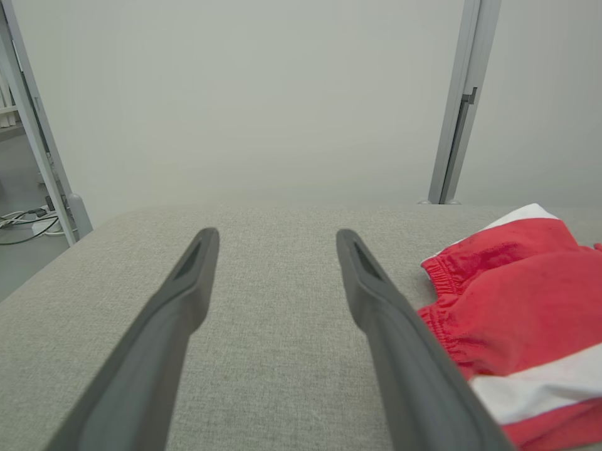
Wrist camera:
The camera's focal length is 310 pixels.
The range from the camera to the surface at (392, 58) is 629 mm.
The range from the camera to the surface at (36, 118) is 805 mm.
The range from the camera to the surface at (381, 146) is 720 mm.
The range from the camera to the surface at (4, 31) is 685 mm.
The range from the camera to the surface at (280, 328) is 257 mm.
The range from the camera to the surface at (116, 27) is 637 mm.
